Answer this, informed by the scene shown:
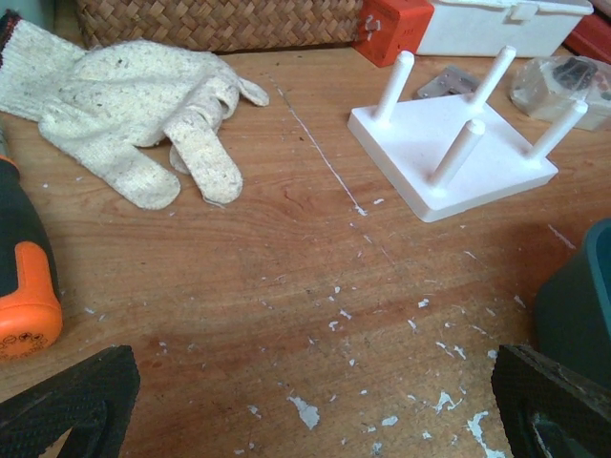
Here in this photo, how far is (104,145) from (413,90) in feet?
0.988

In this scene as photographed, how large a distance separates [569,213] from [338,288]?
23.7 centimetres

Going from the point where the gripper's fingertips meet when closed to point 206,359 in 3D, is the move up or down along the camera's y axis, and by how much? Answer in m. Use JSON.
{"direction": "down", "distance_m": 0.030}

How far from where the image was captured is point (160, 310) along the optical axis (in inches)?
7.79

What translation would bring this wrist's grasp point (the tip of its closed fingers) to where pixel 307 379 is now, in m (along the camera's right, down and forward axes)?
(-0.003, 0.042, 0.097)

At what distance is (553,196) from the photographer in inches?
13.15

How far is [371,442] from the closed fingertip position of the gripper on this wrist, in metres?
0.113

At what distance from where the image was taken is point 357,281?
0.773ft

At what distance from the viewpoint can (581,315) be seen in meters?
0.193

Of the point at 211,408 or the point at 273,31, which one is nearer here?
the point at 211,408

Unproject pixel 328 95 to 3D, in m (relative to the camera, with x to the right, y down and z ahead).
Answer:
(0.016, -0.131, 0.353)

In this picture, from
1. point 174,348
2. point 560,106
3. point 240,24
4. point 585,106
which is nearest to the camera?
point 174,348

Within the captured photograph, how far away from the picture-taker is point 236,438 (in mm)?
170

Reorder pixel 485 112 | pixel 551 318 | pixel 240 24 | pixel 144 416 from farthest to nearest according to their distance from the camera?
pixel 485 112 > pixel 240 24 > pixel 551 318 > pixel 144 416

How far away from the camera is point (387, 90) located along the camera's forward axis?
29.4cm

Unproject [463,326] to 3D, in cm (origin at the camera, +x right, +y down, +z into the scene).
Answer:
(9.5, 5.8, 23.2)

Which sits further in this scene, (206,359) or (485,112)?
(485,112)

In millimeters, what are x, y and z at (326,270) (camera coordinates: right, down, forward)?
(9, 23, 235)

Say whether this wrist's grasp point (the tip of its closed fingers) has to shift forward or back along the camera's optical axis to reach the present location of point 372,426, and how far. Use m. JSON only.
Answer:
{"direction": "forward", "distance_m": 0.090}

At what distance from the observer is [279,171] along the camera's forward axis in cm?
27.9

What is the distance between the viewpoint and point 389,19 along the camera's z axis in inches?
14.64

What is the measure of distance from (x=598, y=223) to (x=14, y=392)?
1.025 ft

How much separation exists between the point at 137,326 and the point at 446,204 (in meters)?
0.217

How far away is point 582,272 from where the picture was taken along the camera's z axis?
19.9 cm

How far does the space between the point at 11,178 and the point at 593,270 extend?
0.317 metres

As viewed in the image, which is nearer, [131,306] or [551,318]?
[131,306]

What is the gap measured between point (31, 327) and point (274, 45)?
0.316m
